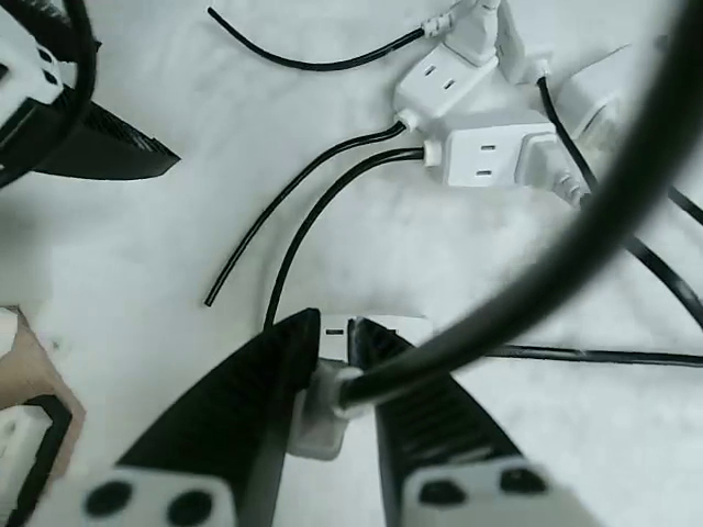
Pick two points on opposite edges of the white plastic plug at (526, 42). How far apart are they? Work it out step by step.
Physical span ≈ 2.6 cm
Edges: (497, 42), (551, 42)
Span in the image = 551 − 497 = 54 px
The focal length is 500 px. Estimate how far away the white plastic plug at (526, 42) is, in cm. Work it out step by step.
Depth = focal length × physical span ÷ span in the image = 500 × 2.6 ÷ 54 = 24.1 cm
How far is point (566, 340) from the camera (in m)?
0.217
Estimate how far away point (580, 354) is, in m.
0.213
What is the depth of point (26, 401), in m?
0.205
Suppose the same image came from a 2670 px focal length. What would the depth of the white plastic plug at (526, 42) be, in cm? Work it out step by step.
Depth = focal length × physical span ÷ span in the image = 2670 × 2.6 ÷ 54 = 128.6 cm
